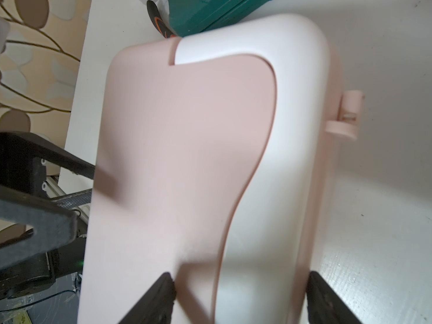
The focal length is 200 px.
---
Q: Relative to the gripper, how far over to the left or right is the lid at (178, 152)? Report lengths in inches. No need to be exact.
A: It comes to 1 in to the left.
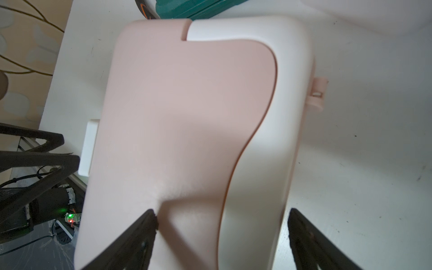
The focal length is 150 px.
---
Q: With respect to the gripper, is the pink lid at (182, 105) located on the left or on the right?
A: Left!
